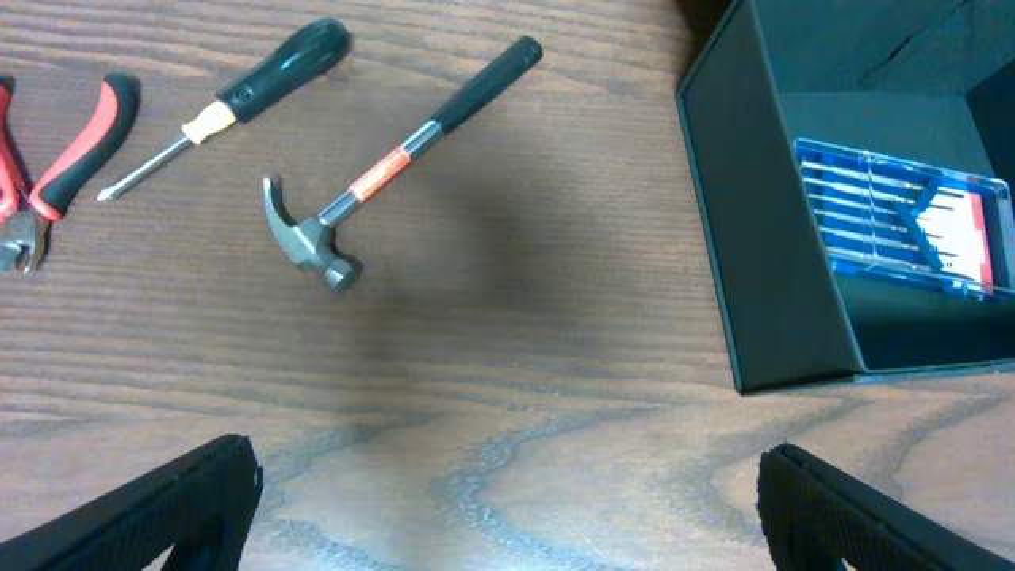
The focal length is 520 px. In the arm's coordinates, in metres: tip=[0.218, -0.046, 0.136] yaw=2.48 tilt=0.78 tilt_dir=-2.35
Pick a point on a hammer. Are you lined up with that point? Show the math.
Hammer: pixel (305, 238)
Going straight down, the gripper lands at: (469, 461)
Offset right in the picture: about -0.082 m
Offset up in the picture: about 0.099 m
Picture right, in the arm's axes = (cos(yaw), sin(yaw)) = (cos(2.48), sin(2.48)) = (-0.789, 0.614)
Picture up, in the arm's axes = (-sin(yaw), cos(yaw)) = (-0.614, -0.789)
Move = offset right * picture right + offset up * picture up = -0.082 * (-0.789, 0.614) + 0.099 * (-0.614, -0.789) = (0.004, -0.128) m
Goal = tip + move = (0.218, -0.046) + (0.004, -0.128) = (0.222, -0.174) m
Length of the move = sqrt(0.004^2 + (-0.128)^2) = 0.128 m
Lined up (within 0.02 m)? 0.128 >= 0.02, so no
